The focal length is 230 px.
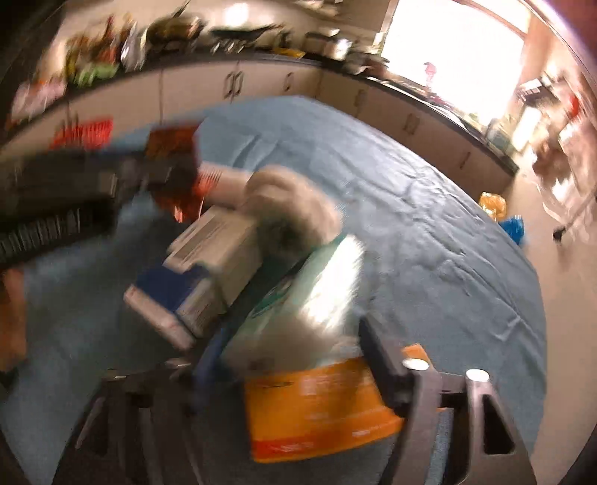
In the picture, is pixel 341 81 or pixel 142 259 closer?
pixel 142 259

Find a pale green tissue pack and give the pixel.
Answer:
(317, 291)

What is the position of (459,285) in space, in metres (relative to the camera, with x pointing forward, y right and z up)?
(0.189, 0.170, -0.029)

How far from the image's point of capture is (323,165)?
257mm

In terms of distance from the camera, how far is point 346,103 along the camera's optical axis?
4.200ft

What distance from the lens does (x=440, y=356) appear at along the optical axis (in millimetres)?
138

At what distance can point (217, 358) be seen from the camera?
8.6cm

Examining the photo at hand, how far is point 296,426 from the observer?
7.0cm

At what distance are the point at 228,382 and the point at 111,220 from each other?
9.3 centimetres

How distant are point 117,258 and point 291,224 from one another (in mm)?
126

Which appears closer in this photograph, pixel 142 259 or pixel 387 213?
pixel 142 259

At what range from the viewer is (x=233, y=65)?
2.503 ft

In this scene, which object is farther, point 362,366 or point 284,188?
point 284,188

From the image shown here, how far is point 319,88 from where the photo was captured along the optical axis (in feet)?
4.318

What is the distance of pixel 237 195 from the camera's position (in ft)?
0.520

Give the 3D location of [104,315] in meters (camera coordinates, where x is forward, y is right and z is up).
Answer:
(0.102, -0.118, -0.036)

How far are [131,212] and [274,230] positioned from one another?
128 mm

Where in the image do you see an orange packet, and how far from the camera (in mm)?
(317, 407), 77 mm

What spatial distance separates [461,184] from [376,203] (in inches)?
52.02
